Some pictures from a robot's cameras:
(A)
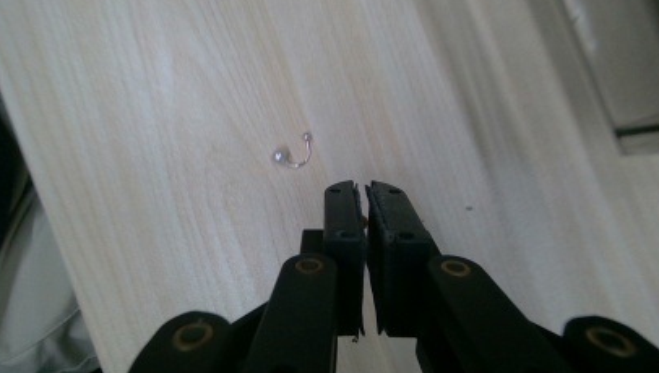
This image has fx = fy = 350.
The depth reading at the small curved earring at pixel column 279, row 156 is 13 centimeters.
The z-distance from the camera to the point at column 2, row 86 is 13 centimeters.
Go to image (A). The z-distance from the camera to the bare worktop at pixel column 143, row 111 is 13 centimeters.
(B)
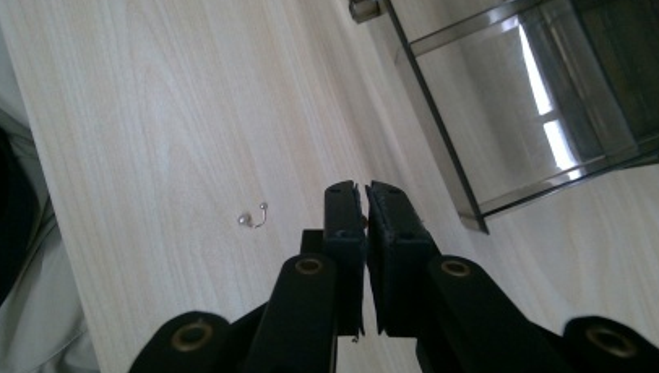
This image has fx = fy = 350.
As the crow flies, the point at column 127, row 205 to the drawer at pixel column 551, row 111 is 23 centimeters.
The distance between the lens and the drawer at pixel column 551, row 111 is 19 centimeters.
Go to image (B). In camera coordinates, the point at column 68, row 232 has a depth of 18 centimeters.
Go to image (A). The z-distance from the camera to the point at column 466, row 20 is 13 centimeters.
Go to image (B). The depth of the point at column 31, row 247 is 26 centimeters.
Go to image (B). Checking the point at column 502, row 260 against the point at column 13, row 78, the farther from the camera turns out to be the point at column 13, row 78.
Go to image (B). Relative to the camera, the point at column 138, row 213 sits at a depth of 18 centimeters.
